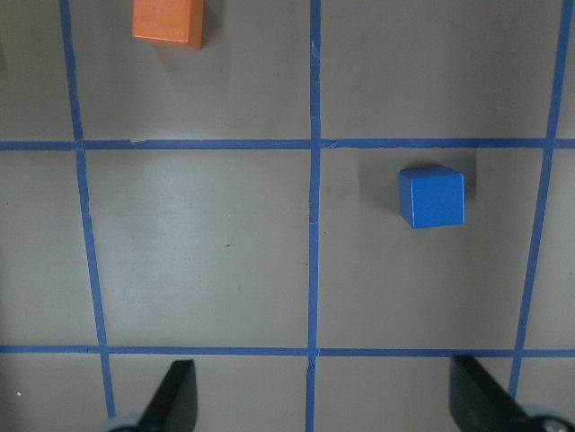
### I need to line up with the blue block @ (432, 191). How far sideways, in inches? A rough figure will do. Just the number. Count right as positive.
5

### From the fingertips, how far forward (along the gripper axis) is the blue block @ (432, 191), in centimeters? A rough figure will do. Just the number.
23

